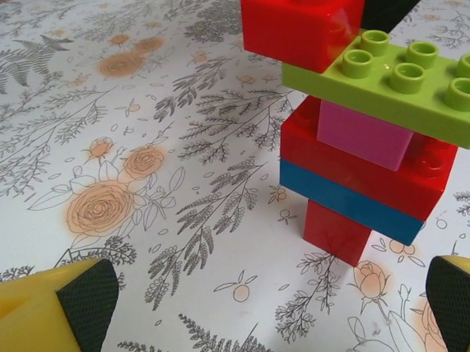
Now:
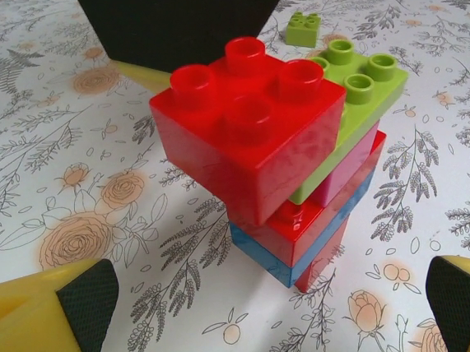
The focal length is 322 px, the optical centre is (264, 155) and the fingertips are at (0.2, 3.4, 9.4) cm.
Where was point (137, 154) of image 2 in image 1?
[158, 131]
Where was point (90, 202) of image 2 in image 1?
[113, 172]
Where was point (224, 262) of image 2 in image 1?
[236, 230]
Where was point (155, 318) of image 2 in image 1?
[170, 276]
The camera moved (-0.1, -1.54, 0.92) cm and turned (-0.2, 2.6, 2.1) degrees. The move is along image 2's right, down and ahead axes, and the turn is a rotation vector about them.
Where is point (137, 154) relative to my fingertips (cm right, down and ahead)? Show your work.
Same point in image 1: (158, 131)
Lens distortion: small
With the camera's turn undone = (158, 131) rotated by (0.2, -2.6, -2.1) degrees = (141, 134)
Parallax in y = 134 - 154 = -20 px
Pixels from centre = 134 - 155 = -21 px
Depth = (focal length · move down - pixels from centre · move ahead) / parallax = (322 · (-1.54) - (-21) · 0.92) / (-20) = (-495.88 - (-19.32)) / (-20) = -476.56 / (-20) = 23.8 cm
Right of the camera = (x - centre x) · depth / focal length = (137 - 264) · 23.8 / 322 = -9.4 cm
Down from the camera = (y - centre y) · depth / focal length = (154 - 155) · 23.8 / 322 = -0.1 cm
From the fingertips = (right, down, depth) - fingertips = (-9.4, -0.1, 23.8) - (0.2, 3.4, 9.4) = (-9.6, -3.5, 14.4) cm
Between the fingers? no
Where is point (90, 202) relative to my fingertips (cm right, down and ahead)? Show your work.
Same point in image 1: (113, 172)
Lens distortion: small
With the camera's turn undone = (113, 172) rotated by (0.2, -2.6, -2.1) degrees = (96, 177)
Parallax in y = 177 - 202 = -25 px
Pixels from centre = 177 - 155 = 22 px
Depth = (focal length · move down - pixels from centre · move ahead) / parallax = (322 · (-1.54) - 22 · 0.92) / (-25) = (-495.88 - 20.24) / (-25) = -516.12 / (-25) = 20.6 cm
Right of the camera ≈ -11.3 cm
Down from the camera ≈ 3.0 cm
From the fingertips = (right, down, depth) - fingertips = (-11.3, 3.0, 20.6) - (0.2, 3.4, 9.4) = (-11.5, -0.4, 11.2) cm
Between the fingers? no
